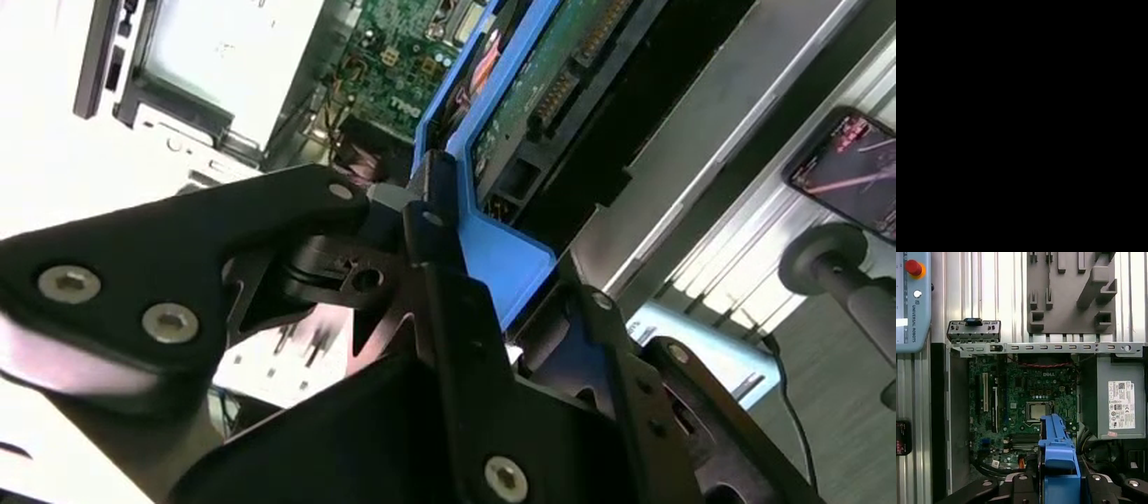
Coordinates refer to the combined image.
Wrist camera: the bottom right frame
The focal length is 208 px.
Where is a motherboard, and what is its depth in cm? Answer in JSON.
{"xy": [1028, 404], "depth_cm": 46.7}
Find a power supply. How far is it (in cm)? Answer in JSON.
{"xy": [1120, 404], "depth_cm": 33.4}
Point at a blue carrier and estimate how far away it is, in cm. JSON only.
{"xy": [1057, 454], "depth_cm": 12.1}
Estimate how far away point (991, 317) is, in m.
0.485
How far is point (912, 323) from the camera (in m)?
0.441
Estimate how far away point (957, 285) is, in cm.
48.4
